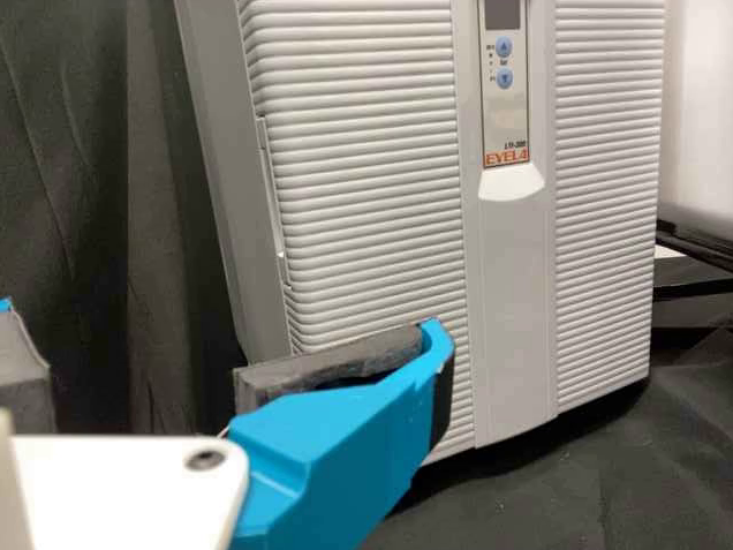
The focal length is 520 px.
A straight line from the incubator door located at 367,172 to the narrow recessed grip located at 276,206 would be 6.0 cm long.
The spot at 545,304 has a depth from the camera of 39.4 cm.
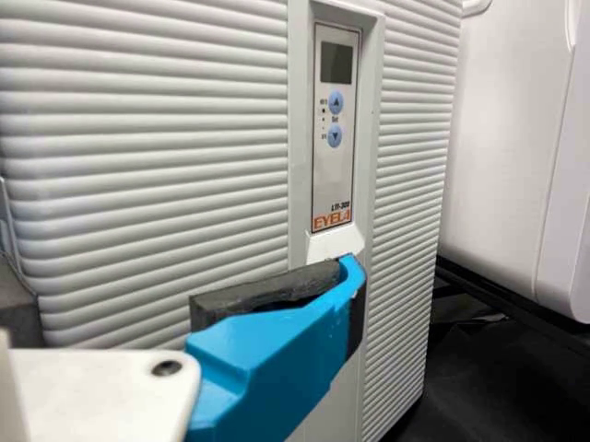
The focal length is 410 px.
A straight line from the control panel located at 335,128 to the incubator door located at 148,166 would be 11.5 cm long.
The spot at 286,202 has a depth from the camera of 22.8 cm.
